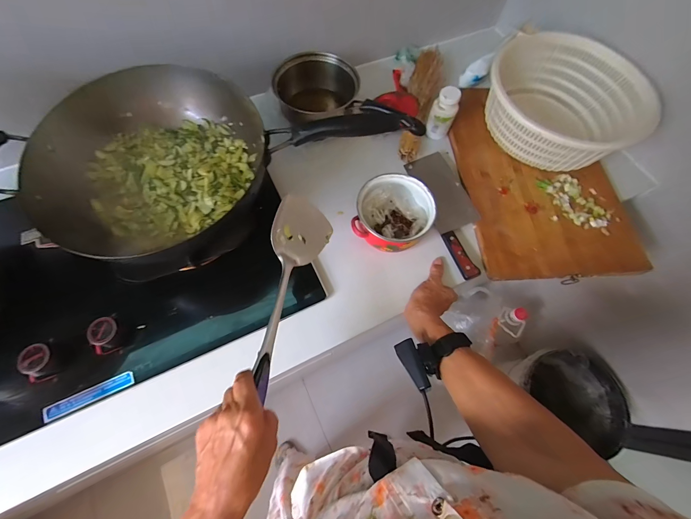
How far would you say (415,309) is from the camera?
48.5 cm

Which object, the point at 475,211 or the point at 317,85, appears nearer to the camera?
the point at 475,211

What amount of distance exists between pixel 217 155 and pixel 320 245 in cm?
23.3

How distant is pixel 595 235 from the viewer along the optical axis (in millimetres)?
586

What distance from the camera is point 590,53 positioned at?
0.652 m

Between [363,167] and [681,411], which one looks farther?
[681,411]

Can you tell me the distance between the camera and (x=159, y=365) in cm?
46.5

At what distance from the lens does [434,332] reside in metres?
0.451

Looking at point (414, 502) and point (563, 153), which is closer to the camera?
point (414, 502)

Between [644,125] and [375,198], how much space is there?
1.987 feet

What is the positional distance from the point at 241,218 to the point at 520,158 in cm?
57.1

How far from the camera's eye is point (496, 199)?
606 millimetres

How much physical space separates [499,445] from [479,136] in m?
0.599

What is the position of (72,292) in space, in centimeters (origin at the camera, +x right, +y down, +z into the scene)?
(-54.1, 6.5, 59.5)

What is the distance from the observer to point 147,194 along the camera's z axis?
1.582 feet

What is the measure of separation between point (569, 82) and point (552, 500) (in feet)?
2.808

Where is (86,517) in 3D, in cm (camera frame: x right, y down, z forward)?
(-90.4, 90.0, 105.0)

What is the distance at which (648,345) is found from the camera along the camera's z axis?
2.827 feet

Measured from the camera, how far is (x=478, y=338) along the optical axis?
0.948m

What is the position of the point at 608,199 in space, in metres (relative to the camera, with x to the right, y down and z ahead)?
(0.557, -0.126, 0.636)

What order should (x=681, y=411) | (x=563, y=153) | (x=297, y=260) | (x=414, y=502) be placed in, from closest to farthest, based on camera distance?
1. (x=414, y=502)
2. (x=297, y=260)
3. (x=563, y=153)
4. (x=681, y=411)

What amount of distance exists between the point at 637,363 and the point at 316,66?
1.227 metres

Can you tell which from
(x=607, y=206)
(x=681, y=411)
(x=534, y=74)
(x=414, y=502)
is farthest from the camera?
(x=681, y=411)
